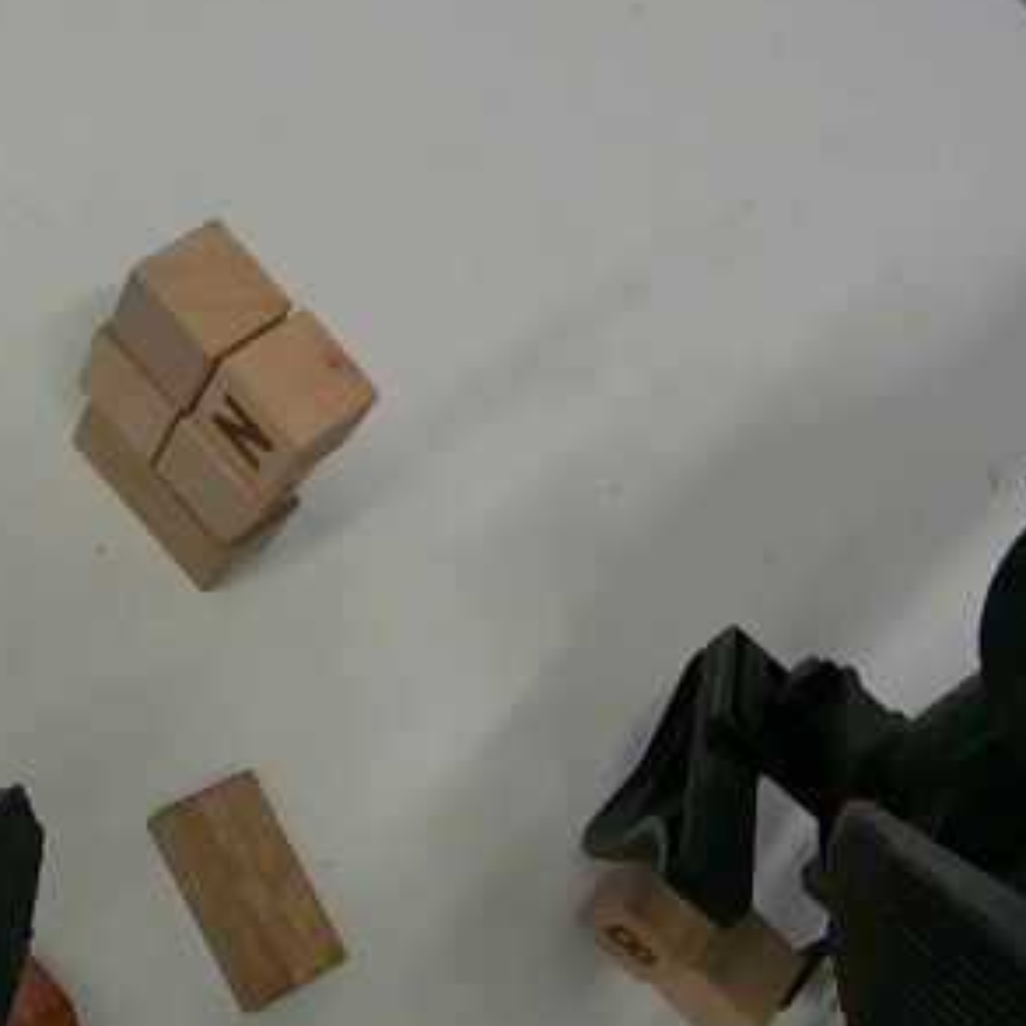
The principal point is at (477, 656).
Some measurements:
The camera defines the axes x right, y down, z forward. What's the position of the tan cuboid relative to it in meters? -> [-0.062, 0.063, 0.370]
